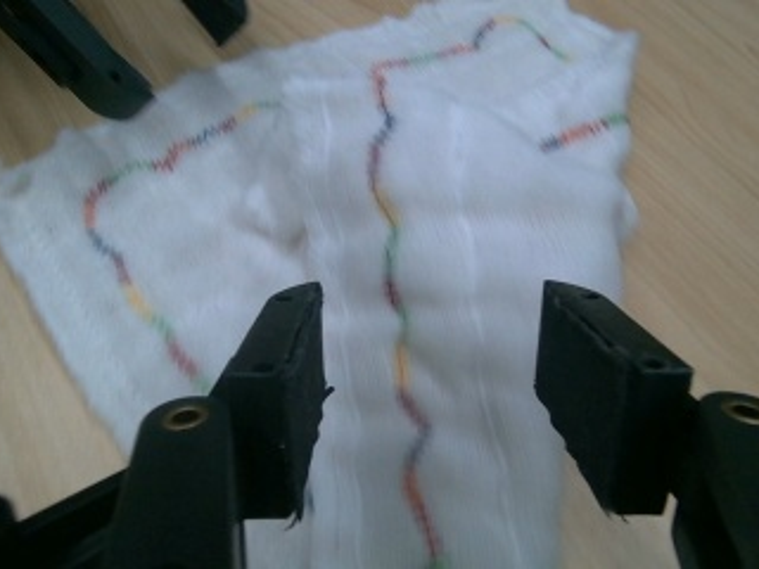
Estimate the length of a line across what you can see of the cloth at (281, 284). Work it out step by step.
Physical size ≈ 19.8 cm
Endpoints: (24, 284), (620, 284)
Size in pixels = 620 − 24 = 596 px
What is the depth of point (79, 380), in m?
0.15
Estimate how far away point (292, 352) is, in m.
0.08
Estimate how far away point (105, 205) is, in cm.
17.6
